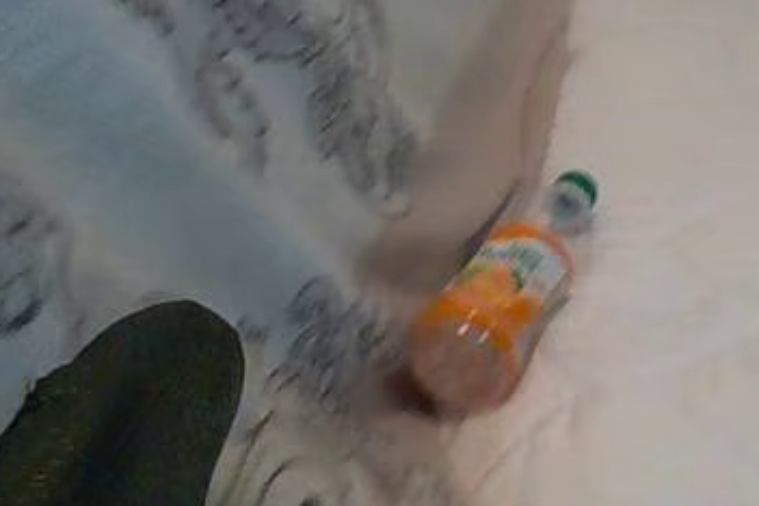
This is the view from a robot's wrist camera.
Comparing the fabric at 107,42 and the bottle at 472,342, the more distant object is the bottle.
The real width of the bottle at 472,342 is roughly 5.3 centimetres.
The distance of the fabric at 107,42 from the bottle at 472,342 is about 22.8 centimetres.
